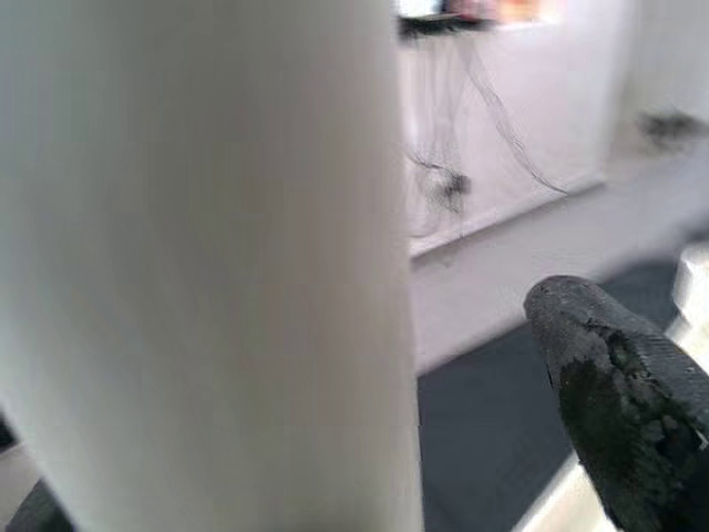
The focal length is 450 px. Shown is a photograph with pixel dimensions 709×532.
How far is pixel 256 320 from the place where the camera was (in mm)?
54

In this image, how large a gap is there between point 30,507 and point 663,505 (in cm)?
8.9

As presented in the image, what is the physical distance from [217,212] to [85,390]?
0.088 ft

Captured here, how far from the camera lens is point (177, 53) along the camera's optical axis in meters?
0.04

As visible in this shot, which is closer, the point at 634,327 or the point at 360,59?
the point at 360,59

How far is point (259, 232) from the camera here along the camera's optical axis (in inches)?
1.97

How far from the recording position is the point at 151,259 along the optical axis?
1.91 inches

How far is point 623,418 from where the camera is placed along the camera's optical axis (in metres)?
0.06

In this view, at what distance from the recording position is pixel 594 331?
7.5 cm

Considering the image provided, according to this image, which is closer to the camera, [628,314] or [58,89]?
[58,89]

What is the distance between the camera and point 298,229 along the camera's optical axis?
0.168 feet

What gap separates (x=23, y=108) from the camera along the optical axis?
0.04m

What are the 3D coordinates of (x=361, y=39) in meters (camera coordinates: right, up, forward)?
(0.000, 0.024, 0.048)

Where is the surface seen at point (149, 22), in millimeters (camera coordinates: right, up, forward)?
(-19, 22, 41)

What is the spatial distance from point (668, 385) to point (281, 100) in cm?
6.3

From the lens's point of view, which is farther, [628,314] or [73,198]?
[628,314]

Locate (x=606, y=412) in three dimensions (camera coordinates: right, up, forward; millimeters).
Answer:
(37, -22, 67)

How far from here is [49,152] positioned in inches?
1.67
